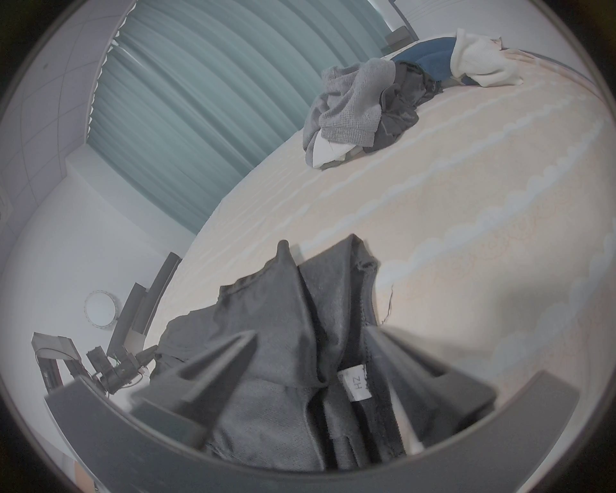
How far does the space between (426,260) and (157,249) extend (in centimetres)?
284.9

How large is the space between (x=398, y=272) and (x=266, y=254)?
0.611 feet

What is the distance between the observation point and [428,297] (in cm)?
8.5

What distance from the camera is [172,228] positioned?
81.39 inches

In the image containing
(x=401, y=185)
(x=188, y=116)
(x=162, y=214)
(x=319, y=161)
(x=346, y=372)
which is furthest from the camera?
(x=162, y=214)

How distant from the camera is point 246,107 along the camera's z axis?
1096 millimetres

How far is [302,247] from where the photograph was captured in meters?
0.195

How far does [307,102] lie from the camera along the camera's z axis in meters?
1.070

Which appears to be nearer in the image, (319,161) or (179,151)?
(319,161)

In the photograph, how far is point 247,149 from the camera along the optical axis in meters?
1.376

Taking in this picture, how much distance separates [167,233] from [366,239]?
9.248ft

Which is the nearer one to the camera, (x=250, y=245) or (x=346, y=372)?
(x=346, y=372)

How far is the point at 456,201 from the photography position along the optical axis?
100 millimetres

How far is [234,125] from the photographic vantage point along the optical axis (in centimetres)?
120.3

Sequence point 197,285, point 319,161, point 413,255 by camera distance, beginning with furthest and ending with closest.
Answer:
point 197,285, point 319,161, point 413,255

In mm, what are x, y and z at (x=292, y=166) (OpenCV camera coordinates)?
(-45, -235, 456)

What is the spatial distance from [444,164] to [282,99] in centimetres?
147.8

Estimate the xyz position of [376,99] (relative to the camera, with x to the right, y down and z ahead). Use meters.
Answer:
(0.102, -0.218, 0.186)

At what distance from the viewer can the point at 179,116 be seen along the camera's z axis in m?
1.080

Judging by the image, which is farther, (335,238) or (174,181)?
(174,181)

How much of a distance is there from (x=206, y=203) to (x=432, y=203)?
2.298m

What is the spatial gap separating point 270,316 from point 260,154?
1612 mm

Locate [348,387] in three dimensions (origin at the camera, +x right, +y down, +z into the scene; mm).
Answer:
(24, 81, 77)
